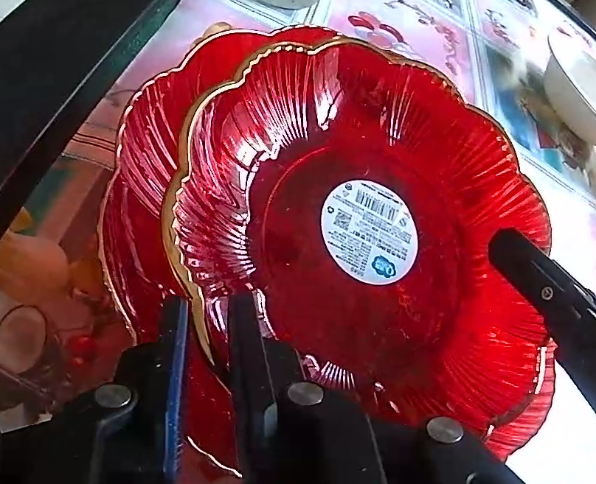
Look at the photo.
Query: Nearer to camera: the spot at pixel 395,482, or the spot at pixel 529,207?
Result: The spot at pixel 395,482
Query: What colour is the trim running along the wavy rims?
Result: Gold
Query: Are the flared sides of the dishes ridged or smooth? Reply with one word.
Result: Ridged
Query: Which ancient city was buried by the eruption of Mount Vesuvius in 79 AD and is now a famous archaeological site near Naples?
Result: The city was Pompeii.
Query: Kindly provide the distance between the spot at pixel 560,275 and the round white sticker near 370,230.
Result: About 80 mm
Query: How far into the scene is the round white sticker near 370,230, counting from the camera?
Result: About 182 mm
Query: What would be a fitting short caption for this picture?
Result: Gripper over two scalloped red plates
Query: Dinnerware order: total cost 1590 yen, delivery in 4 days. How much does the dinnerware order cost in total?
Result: The dinnerware order costs 1590 yen in total.
